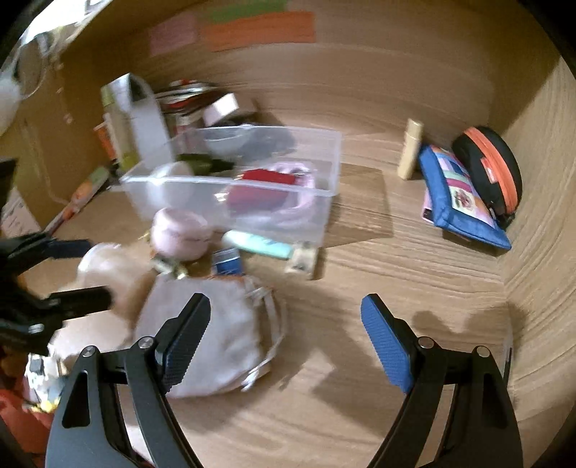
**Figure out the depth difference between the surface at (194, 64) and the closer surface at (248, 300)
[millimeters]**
It's 171 mm farther away.

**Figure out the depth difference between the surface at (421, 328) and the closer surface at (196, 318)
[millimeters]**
It's 70 mm farther away.

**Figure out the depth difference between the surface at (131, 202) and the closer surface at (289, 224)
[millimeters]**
It's 101 mm farther away.

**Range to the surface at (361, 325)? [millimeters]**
The camera is 171 mm from the surface at (361, 325).

